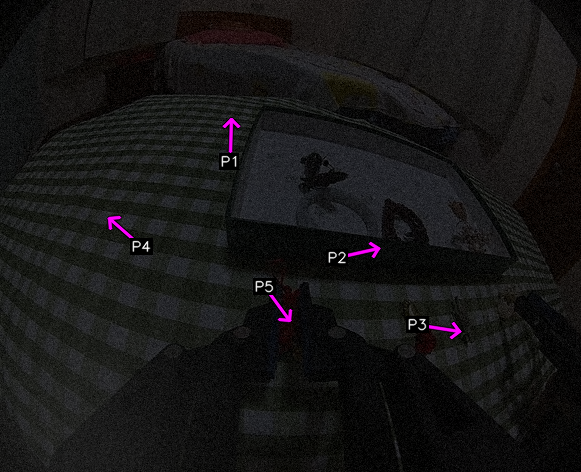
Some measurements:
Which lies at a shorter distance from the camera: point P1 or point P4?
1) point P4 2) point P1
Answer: 1)
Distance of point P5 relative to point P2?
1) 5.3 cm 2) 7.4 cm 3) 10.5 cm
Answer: 2)
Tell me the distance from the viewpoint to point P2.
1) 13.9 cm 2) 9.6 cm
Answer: 1)
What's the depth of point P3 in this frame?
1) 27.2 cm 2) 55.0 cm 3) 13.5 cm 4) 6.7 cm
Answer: 3)
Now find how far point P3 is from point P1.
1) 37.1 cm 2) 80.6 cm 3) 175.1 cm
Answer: 1)
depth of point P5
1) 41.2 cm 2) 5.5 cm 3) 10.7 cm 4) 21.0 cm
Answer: 3)
